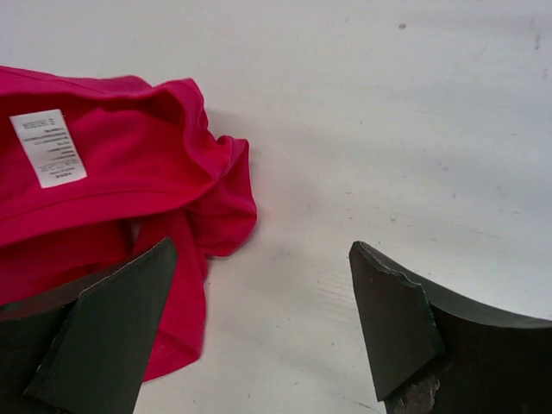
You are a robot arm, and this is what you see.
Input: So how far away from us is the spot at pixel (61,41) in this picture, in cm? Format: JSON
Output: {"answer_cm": 44.4}
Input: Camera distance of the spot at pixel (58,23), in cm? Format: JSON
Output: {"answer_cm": 46.3}
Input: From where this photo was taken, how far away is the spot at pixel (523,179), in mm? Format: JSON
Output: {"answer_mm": 239}
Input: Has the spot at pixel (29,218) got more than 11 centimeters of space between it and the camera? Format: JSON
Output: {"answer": true}
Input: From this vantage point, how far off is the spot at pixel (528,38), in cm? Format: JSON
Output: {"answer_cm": 28.0}
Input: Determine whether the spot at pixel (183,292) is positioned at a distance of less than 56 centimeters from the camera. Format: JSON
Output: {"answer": true}
